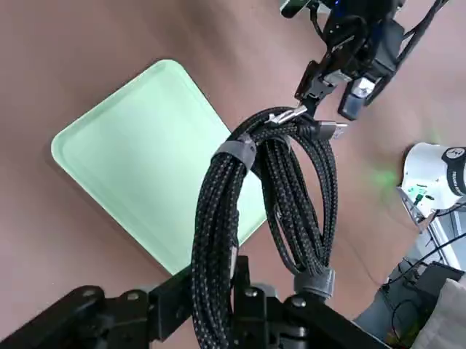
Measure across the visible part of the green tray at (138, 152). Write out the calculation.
Physical span ≈ 27.2 cm
Edges: (109, 213), (213, 109)
Apparent span = √((213 − 109)² + (213 − 109)²) = 147 px
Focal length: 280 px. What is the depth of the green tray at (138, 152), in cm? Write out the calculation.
Depth = focal length × physical span ÷ apparent span = 280 × 27.2 ÷ 147 = 51.8 cm
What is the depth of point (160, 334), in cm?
7.8
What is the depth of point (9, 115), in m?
0.428
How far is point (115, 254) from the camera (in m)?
0.510
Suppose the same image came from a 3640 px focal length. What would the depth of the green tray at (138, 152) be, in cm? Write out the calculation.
Depth = focal length × physical span ÷ apparent span = 3640 × 27.2 ÷ 147 = 673.5 cm
